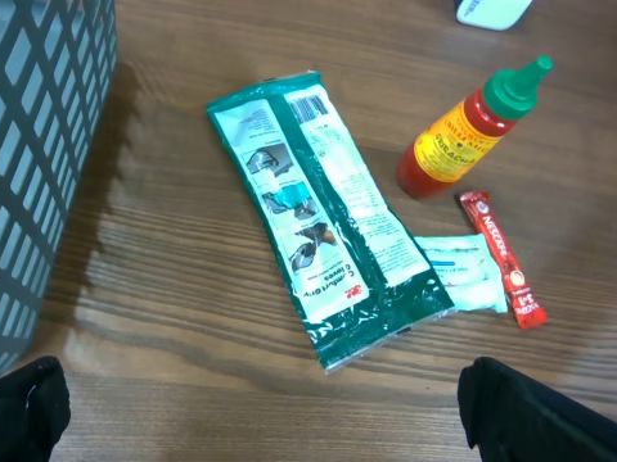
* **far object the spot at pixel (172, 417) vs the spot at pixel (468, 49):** spot at pixel (468, 49)
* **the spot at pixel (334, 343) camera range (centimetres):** 36.4
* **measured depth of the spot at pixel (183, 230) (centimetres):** 38.5
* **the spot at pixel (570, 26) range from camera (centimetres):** 65.2
